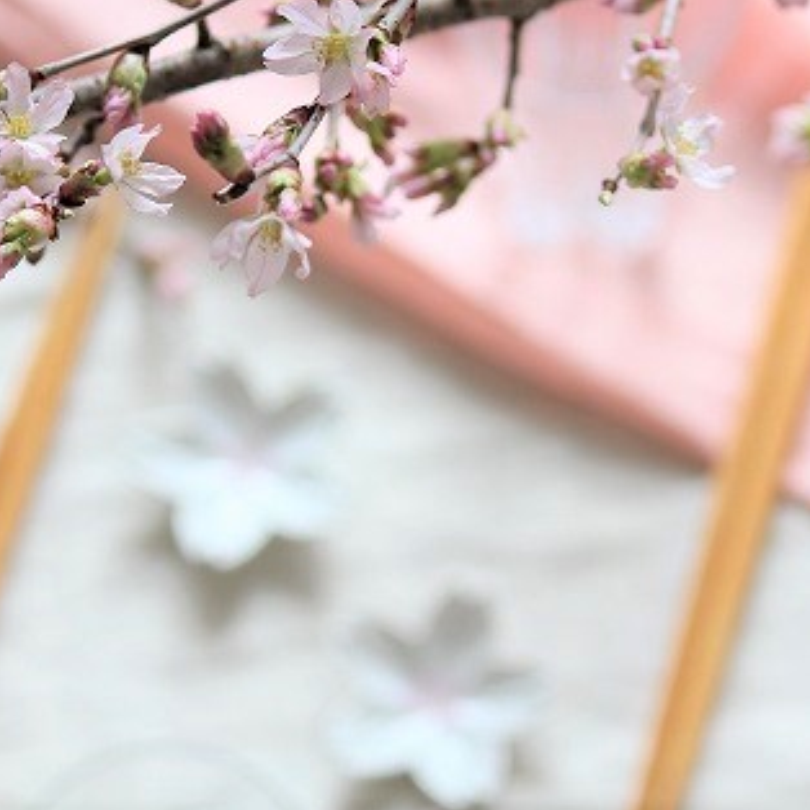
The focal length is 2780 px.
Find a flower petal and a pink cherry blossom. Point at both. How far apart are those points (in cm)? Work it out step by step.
Flower petal: pixel (460, 770), depth ≈ 80.8 cm
Pink cherry blossom: pixel (19, 112), depth ≈ 52.3 cm
Gap across the image ≈ 18.9 cm
Depth gap = 80.8 − 52.3 = 28.5 cm
Total distance = √(gap across the image² + depth gap²) = √(18.9² + 28.5²) = 34.2 cm
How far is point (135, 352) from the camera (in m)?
0.857
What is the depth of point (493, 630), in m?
0.828
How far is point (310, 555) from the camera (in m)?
0.836
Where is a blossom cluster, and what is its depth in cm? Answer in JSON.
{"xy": [45, 166], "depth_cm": 52.0}
